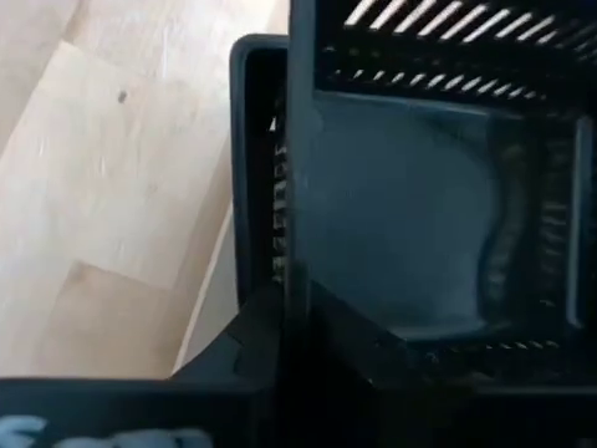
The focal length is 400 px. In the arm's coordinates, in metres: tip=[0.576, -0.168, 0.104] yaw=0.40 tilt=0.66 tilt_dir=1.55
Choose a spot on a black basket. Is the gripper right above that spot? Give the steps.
Black basket: pixel (292, 162)
Spot straight below the gripper: (213, 305)
Error right in the image ≈ -0.010 m (measured in the arm's xy plane; from this camera angle, the point appears right of the landing spot)
Error up in the image ≈ 0.024 m
Image right, in the arm's axes = (cos(yaw), sin(yaw)) = (cos(0.40), sin(0.40)) = (0.921, 0.389)
Image up, in the arm's axes = (-sin(yaw), cos(yaw)) = (-0.389, 0.921)
Move = error right * image right + error up * image up = -0.010 * (0.921, 0.389) + 0.024 * (-0.389, 0.921) = (-0.019, 0.018) m
Goal = tip + move = (0.576, -0.168) + (-0.019, 0.018) = (0.557, -0.150) m
Distance to move = sqrt((-0.019)^2 + 0.018^2) = 0.026 m
Lined up (within 0.02 m)? 0.026 >= 0.02, so no
